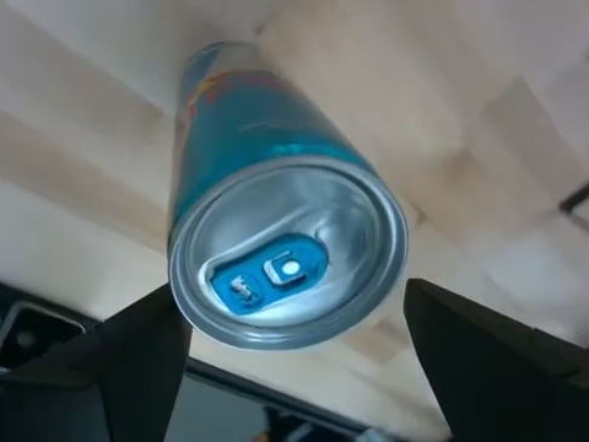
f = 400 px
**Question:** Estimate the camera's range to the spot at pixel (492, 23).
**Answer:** Approximately 20.5 centimeters.

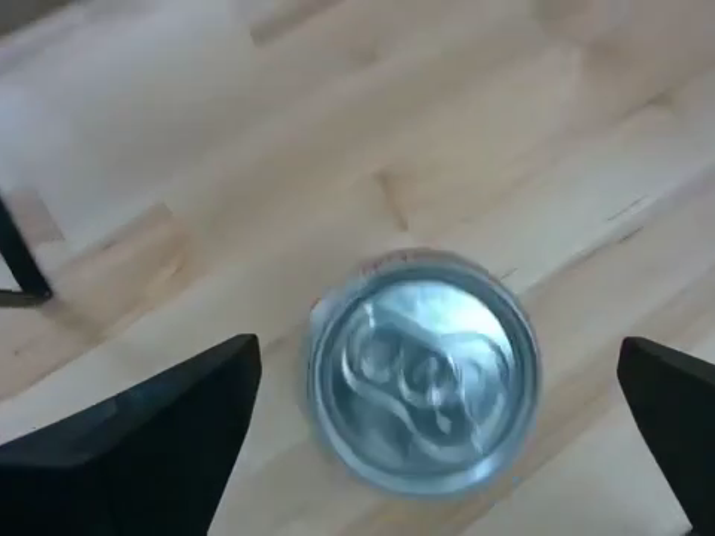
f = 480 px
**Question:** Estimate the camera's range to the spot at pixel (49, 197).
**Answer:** Approximately 24.6 centimeters.

